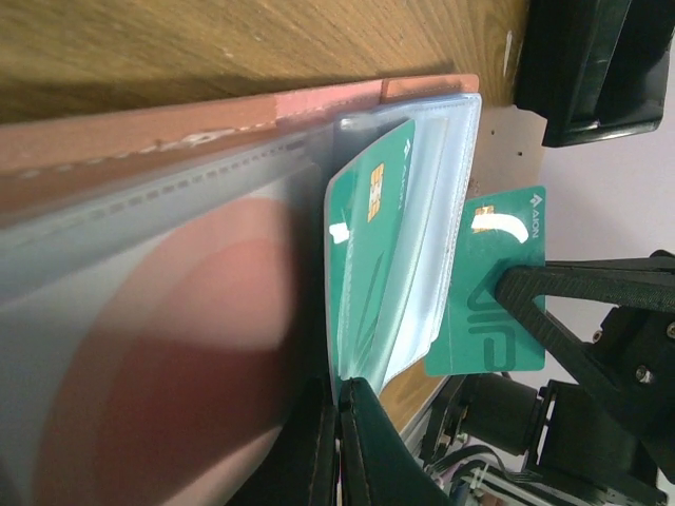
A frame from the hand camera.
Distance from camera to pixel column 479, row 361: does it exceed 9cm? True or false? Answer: True
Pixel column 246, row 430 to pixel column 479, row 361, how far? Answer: 13.5cm
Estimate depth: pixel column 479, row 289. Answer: 18.0cm
